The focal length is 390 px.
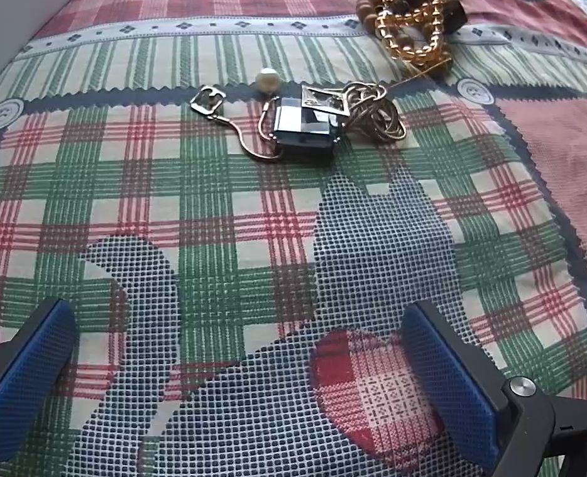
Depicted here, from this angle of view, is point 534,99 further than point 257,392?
Yes

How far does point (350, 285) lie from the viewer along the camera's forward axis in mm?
121

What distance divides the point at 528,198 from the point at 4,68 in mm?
275

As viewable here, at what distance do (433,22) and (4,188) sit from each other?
0.759 feet

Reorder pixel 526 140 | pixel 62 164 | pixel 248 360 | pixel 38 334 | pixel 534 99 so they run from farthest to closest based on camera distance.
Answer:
pixel 534 99
pixel 526 140
pixel 62 164
pixel 248 360
pixel 38 334

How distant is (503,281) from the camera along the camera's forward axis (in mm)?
127

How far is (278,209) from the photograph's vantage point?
132 millimetres

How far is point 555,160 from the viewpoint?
164 millimetres

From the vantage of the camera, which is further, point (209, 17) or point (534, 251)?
point (209, 17)

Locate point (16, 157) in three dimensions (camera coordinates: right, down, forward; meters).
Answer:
(-0.112, -0.031, 0.126)

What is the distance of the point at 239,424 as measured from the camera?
94mm

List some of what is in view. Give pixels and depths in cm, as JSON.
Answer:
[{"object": "loose pearl", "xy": [267, 80], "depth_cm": 15.7}, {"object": "metal clasp", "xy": [207, 100], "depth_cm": 15.5}, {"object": "dark blue square pendant", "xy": [307, 133], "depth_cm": 13.8}]

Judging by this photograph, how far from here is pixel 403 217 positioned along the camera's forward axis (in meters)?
0.136

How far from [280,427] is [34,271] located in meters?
0.090

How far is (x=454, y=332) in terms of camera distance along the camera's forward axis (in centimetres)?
9.3

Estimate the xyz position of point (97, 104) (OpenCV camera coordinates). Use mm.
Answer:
(-85, -58, 146)

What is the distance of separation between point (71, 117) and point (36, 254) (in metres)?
0.066

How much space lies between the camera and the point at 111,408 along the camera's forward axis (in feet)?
0.295
